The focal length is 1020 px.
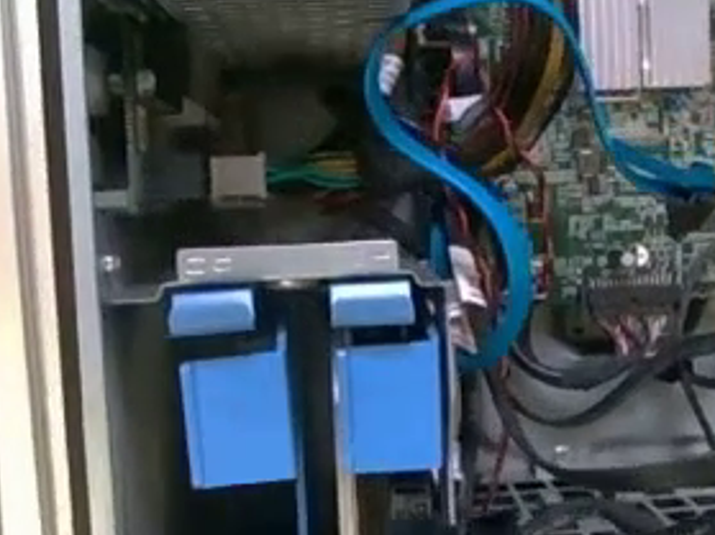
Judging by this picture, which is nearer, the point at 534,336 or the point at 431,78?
the point at 431,78

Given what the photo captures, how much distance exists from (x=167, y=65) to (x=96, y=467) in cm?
9.0

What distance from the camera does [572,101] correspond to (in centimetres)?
33.7

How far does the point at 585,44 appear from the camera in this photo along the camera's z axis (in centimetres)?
32.9

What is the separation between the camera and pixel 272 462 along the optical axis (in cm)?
20.5

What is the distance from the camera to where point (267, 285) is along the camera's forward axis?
0.205 meters

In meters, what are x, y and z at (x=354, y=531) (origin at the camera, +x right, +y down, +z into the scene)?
(0.000, 0.055, 0.212)

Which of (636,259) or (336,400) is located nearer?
(336,400)

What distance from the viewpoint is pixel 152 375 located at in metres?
0.212

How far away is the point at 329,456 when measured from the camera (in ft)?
0.732

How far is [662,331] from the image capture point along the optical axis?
0.340 metres

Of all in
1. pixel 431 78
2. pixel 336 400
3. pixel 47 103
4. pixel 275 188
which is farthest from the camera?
pixel 431 78

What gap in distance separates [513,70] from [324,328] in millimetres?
106

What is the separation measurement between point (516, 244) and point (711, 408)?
0.164 meters

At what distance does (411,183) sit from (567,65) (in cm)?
5.4

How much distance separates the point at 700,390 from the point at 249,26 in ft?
0.711

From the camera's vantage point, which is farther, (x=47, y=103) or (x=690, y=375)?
(x=690, y=375)

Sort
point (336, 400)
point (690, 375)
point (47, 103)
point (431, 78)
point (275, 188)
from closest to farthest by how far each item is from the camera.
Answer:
1. point (47, 103)
2. point (336, 400)
3. point (275, 188)
4. point (431, 78)
5. point (690, 375)

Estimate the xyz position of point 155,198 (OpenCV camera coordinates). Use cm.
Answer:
(-4.3, -1.5, 21.5)

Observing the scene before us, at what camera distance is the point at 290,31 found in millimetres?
249

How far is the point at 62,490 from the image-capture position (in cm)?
35.8

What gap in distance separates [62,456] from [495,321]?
17.4 cm

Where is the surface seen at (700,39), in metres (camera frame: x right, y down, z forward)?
(0.113, -0.075, 0.331)
